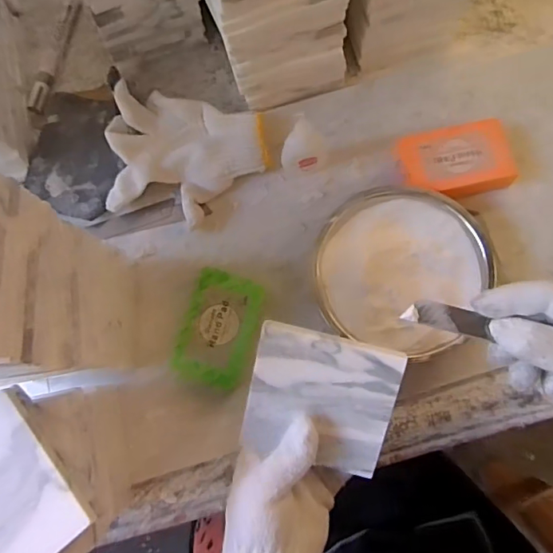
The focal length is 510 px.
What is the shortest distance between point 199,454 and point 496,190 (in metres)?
0.36

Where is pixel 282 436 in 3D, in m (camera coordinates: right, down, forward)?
(0.006, 0.116, 0.371)

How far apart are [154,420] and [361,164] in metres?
0.30

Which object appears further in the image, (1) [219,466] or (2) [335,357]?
(1) [219,466]

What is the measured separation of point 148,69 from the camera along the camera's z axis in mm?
551

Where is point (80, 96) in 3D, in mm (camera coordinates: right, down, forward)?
(-210, -194, 551)

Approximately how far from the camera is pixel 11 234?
0.29m

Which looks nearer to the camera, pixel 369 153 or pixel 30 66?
pixel 369 153

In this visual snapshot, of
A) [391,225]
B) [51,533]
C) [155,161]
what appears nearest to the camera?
[51,533]

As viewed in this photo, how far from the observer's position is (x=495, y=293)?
1.085ft

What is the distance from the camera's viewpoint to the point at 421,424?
434 mm

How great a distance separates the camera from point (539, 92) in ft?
1.56

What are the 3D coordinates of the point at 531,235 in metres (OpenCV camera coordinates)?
(0.235, -0.039, 0.455)

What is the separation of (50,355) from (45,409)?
1.87 inches

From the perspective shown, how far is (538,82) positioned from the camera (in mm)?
482

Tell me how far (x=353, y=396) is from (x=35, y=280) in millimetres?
218

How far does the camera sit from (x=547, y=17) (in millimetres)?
523

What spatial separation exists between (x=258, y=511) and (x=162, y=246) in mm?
250

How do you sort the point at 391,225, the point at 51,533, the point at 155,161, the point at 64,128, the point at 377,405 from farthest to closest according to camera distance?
the point at 64,128 → the point at 155,161 → the point at 391,225 → the point at 377,405 → the point at 51,533

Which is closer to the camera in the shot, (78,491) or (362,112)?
(78,491)

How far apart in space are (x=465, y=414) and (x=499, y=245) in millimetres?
156

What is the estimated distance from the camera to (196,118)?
1.639 feet

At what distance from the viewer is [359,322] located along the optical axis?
42.7cm
